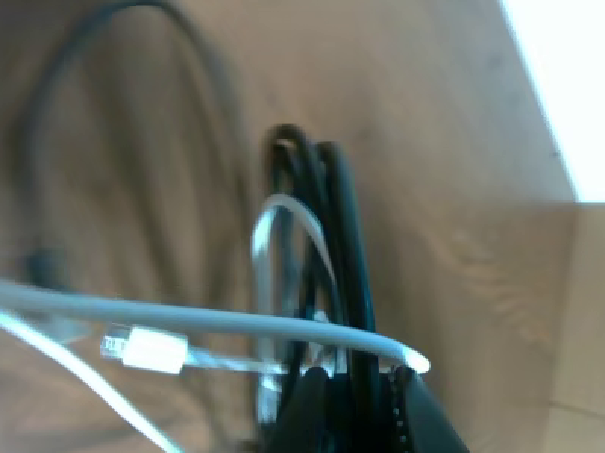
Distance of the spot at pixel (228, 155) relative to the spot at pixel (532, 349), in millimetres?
675
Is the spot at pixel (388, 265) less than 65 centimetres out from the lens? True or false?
true
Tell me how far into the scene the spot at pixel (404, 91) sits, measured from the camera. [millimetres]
413
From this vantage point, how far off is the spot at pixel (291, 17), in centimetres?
30.6
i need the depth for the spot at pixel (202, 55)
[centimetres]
25.9
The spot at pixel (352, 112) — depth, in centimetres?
35.8
